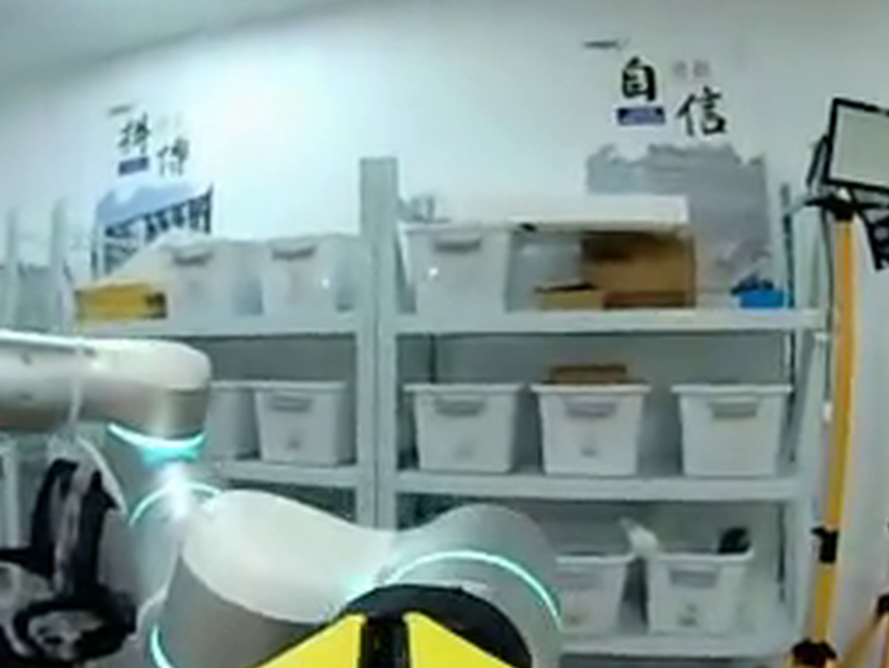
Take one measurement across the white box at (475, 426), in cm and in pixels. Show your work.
True size ≈ 25.1 cm
Edge pixels: (418, 426), (516, 426)
Size in pixels = 516 - 418 = 98 px
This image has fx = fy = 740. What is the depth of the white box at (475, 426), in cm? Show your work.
Distance from the camera = focal length × true size / size in pixels = 740 × 25.1 / 98 = 189.5 cm
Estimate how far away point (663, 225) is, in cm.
182.1
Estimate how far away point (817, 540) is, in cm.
151.1
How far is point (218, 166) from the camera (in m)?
2.73
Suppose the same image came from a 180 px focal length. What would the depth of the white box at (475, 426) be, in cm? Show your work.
Distance from the camera = focal length × true size / size in pixels = 180 × 25.1 / 98 = 46.1 cm
